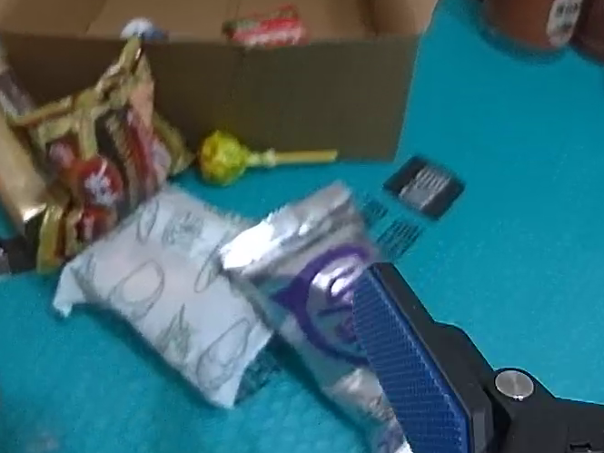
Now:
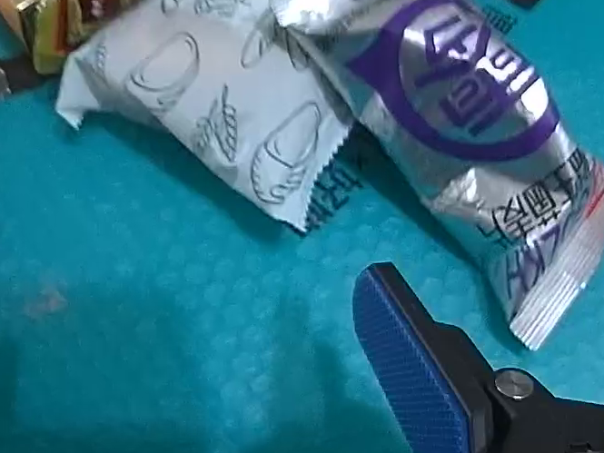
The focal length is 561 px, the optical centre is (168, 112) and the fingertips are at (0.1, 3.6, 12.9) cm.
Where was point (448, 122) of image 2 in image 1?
[341, 341]
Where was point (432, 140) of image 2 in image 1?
[329, 350]
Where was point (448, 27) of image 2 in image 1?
[346, 276]
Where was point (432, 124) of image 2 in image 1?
[329, 341]
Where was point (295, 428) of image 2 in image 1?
out of view
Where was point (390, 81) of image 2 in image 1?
[300, 310]
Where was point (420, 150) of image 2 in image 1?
[320, 355]
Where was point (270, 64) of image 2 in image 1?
[215, 290]
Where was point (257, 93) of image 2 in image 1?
[205, 312]
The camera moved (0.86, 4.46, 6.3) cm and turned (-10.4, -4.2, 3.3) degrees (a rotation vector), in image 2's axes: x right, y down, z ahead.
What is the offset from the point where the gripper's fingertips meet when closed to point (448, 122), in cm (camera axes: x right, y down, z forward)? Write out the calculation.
Same point in image 1: (341, 341)
Lens distortion: too large to triangulate
Estimated depth: about 13.9 cm
Right of the camera: about 7.7 cm
Down from the camera: about 0.3 cm
Offset = (right, down, depth) - fingertips = (7.7, 0.3, 13.9) - (0.1, 3.6, 12.9) = (7.6, -3.3, 1.0) cm
Between the fingers? no
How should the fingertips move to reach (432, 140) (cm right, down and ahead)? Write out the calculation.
Same point in image 1: (329, 350)
Lens distortion: too large to triangulate
Estimated depth: about 14.4 cm
Right of the camera: about 7.4 cm
Down from the camera: about 0.8 cm
Offset = (right, down, depth) - fingertips = (7.4, 0.8, 14.4) - (0.1, 3.6, 12.9) = (7.3, -2.8, 1.5) cm
Between the fingers? no
